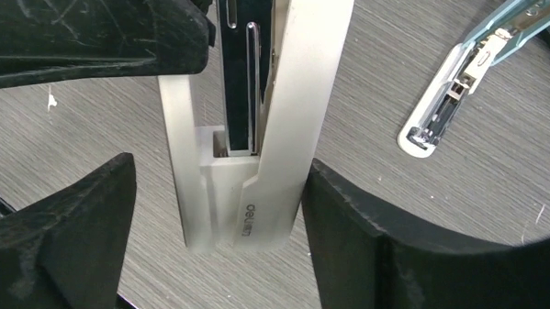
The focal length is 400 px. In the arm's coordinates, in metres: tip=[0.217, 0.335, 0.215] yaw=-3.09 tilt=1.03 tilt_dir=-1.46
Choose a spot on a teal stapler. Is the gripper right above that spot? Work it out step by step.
Teal stapler: pixel (483, 59)
Spot straight below the gripper: (216, 166)
Offset right in the picture ≈ 0.185 m
Offset up in the picture ≈ 0.085 m
Picture right, in the arm's axes = (cos(yaw), sin(yaw)) = (cos(-3.09), sin(-3.09)) = (-0.999, -0.052)
Picture up, in the arm's axes = (-sin(yaw), cos(yaw)) = (0.052, -0.999)
Move = offset right × picture right + offset up × picture up = 0.185 × (-0.999, -0.052) + 0.085 × (0.052, -0.999) = (-0.180, -0.095) m
Goal = tip + move = (0.217, 0.335) + (-0.180, -0.095) = (0.037, 0.240) m
Distance to move = √((-0.180)² + (-0.095)²) = 0.204 m
Lined up (within 0.02 m)? 0.204 ≥ 0.02, so no
